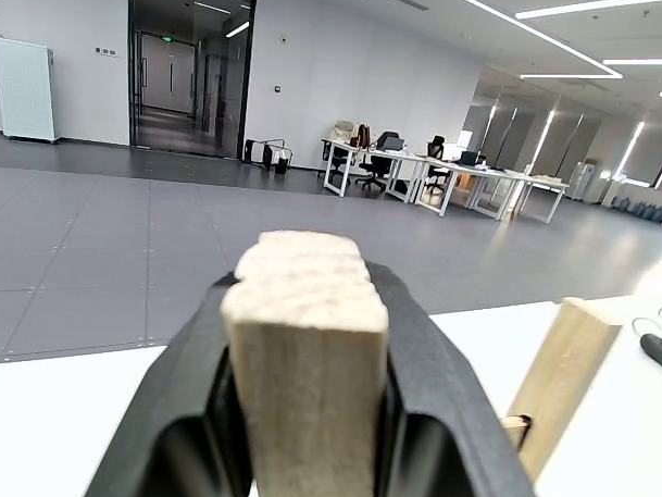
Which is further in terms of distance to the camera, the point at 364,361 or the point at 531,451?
the point at 531,451

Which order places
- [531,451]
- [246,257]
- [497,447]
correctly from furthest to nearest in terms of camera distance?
[531,451] → [246,257] → [497,447]

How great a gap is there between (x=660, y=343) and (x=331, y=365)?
956mm

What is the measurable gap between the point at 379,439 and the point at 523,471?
23 mm

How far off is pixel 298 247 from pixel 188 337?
32 millimetres

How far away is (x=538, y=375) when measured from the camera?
0.275 meters

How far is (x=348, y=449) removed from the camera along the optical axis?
61 millimetres

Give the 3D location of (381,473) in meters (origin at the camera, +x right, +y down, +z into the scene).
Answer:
(0.010, 0.043, 0.061)

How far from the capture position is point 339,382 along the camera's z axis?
0.057 meters

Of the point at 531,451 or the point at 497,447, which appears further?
the point at 531,451

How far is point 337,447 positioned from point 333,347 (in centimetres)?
2.2

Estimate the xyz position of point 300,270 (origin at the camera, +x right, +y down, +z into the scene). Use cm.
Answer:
(-0.7, 0.5, 7.0)

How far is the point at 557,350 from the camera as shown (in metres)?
0.265

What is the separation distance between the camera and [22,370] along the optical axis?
37.0 centimetres

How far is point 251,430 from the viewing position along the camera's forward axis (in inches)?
2.42

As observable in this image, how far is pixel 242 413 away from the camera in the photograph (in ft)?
0.197

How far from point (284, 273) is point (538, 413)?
305 millimetres

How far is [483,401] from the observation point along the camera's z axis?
2.08 inches

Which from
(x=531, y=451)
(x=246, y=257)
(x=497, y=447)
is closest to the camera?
(x=497, y=447)

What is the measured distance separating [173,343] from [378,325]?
0.039 meters

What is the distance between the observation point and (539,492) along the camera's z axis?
34.9cm

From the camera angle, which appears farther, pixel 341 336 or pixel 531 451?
pixel 531 451

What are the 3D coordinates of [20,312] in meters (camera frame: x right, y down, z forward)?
(-1.377, 0.286, 1.445)
